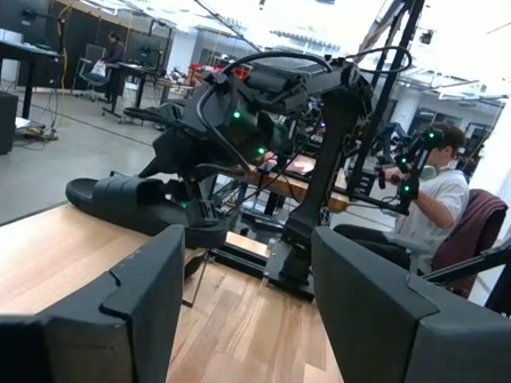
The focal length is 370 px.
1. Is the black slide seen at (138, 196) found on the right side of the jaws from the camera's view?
No.
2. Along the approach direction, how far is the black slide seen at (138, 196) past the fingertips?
37.1 centimetres.
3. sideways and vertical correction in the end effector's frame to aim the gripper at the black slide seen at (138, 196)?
12.1 centimetres to the left and 13.7 centimetres down.
